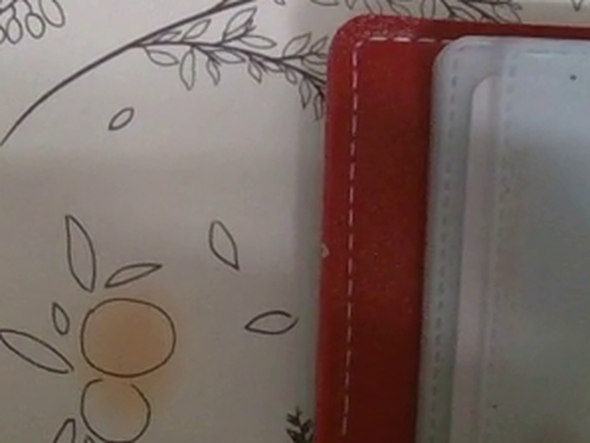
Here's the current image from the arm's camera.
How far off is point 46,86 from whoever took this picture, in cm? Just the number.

10.2

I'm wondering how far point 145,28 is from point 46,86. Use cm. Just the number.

1.6

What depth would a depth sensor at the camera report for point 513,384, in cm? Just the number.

9.8

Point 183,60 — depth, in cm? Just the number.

10.5

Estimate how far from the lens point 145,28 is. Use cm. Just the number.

10.4

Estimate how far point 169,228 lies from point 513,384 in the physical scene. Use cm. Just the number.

4.8

